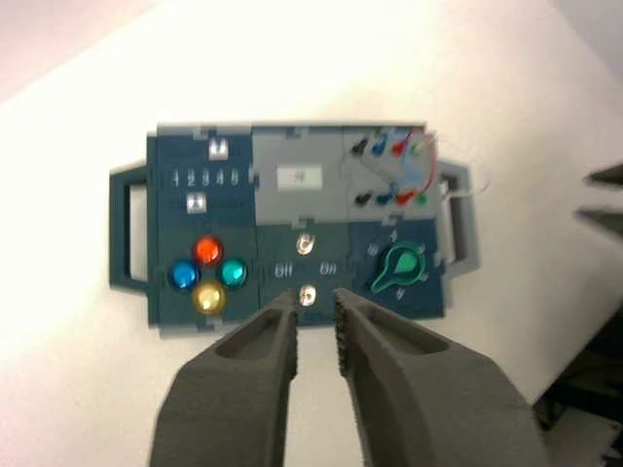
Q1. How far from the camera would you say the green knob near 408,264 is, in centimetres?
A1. Close to 44 centimetres.

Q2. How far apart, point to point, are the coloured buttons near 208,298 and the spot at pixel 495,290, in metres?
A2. Roughly 0.38 metres.

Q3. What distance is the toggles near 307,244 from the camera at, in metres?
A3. The camera is 0.44 metres from the toggles near 307,244.

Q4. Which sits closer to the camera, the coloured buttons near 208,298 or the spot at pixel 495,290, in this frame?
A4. The coloured buttons near 208,298, by the look of it.

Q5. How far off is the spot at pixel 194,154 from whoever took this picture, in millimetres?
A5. That's 433 millimetres.

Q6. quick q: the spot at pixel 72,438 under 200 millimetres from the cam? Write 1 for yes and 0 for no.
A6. 0

